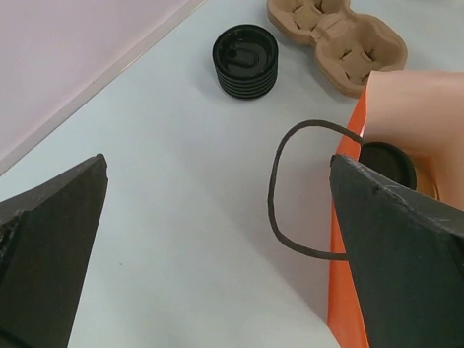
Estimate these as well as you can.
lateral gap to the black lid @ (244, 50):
right by 3.7cm
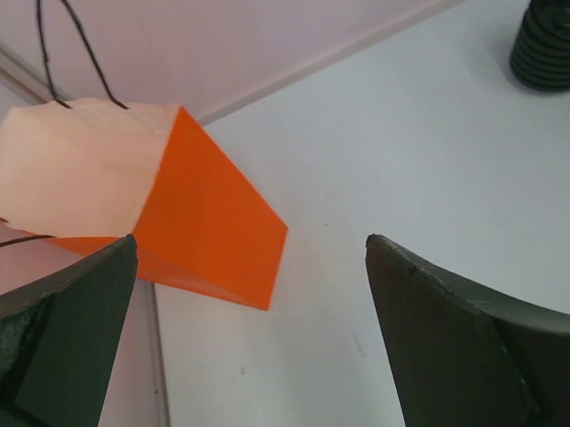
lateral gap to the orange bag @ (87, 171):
left by 19.7cm
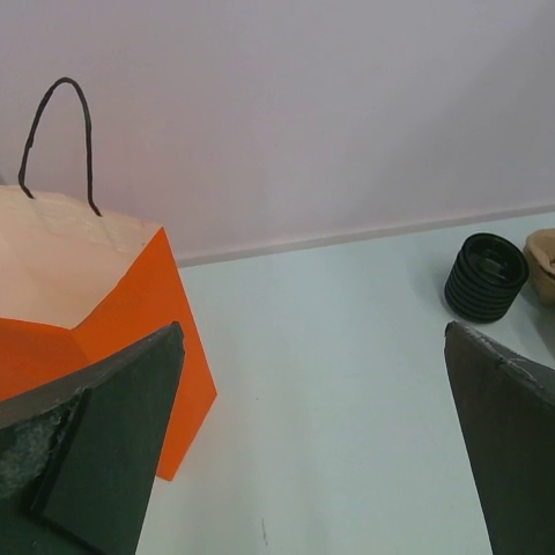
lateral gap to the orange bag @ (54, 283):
left by 28.2cm
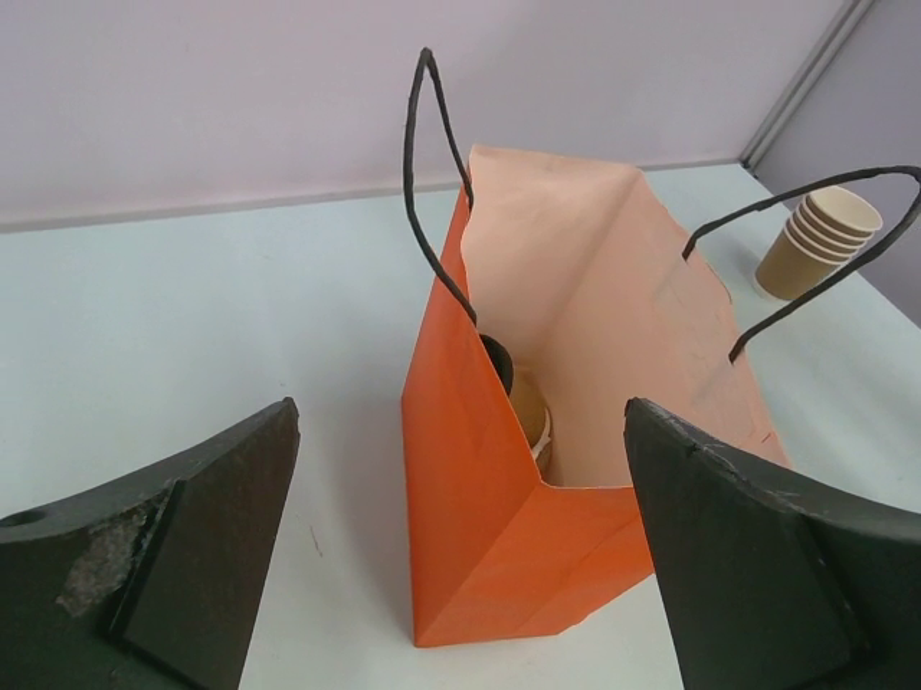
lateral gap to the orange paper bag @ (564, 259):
right by 7.4cm
